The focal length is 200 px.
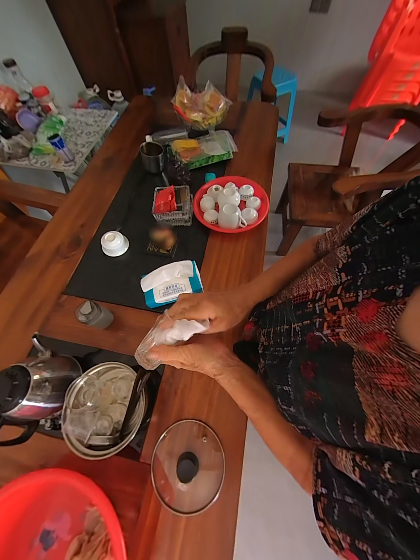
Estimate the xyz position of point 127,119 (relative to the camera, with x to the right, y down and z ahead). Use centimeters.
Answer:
(-39.9, -77.3, 97.0)

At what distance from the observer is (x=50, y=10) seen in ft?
4.40

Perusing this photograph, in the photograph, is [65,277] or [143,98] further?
[143,98]

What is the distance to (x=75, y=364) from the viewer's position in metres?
0.51

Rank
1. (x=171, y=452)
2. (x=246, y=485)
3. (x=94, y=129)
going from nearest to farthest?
(x=171, y=452), (x=246, y=485), (x=94, y=129)

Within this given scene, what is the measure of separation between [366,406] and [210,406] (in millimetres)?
382

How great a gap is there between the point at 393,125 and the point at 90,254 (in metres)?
2.71

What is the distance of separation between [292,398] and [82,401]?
1.336ft

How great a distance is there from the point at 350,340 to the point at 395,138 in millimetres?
2756

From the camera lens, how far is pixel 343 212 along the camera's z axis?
3.471 ft

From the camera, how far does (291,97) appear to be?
1.64m

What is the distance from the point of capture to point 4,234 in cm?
112.7

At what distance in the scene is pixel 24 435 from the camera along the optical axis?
42.6 centimetres

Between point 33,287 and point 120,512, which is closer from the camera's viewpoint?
point 120,512

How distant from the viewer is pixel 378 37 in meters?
1.56

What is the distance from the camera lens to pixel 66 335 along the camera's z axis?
1.818 ft

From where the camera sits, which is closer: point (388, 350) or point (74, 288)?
point (388, 350)

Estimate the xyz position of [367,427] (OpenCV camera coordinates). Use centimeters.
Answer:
(13.5, 12.6, 17.2)

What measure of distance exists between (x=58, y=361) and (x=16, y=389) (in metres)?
0.09

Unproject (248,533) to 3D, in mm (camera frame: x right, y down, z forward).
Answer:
(160, 1047, 828)

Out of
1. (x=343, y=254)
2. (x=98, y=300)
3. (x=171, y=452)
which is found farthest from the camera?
(x=98, y=300)

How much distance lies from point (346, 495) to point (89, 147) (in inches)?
62.91

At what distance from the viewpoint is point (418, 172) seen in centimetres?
75.9
